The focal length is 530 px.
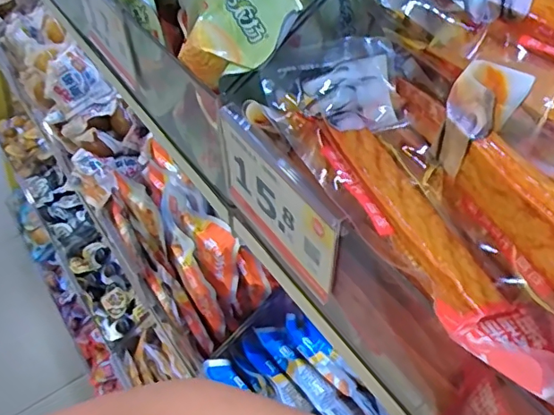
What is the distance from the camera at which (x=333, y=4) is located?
278 millimetres

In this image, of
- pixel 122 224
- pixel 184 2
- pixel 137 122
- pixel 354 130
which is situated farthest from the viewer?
pixel 137 122

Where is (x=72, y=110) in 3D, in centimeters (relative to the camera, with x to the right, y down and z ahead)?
(-24.2, -11.5, 63.0)

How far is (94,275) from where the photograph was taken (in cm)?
81.5

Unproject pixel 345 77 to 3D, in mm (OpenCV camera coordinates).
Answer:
(32, -61, 248)

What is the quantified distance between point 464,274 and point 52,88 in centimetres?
58.3

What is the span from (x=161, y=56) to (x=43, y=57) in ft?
1.491

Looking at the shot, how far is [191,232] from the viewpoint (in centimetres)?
45.5

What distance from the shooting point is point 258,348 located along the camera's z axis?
43.5 cm

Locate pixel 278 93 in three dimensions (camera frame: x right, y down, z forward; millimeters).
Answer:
(1, -56, 260)

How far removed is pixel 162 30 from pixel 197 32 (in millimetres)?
59

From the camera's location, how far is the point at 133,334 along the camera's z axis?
0.728 meters

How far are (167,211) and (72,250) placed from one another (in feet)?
1.571

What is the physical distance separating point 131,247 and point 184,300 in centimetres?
8.5

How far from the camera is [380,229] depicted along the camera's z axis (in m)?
0.196

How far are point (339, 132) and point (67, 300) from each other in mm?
972

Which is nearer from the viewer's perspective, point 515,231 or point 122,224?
point 515,231

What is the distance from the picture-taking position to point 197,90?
30.5cm

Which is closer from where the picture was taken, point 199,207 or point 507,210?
point 507,210

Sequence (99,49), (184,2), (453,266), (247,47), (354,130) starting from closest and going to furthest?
(453,266), (354,130), (247,47), (184,2), (99,49)

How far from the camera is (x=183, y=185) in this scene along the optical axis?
1.591 feet

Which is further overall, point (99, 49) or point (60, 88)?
point (60, 88)

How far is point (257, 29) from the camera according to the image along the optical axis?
26.5cm
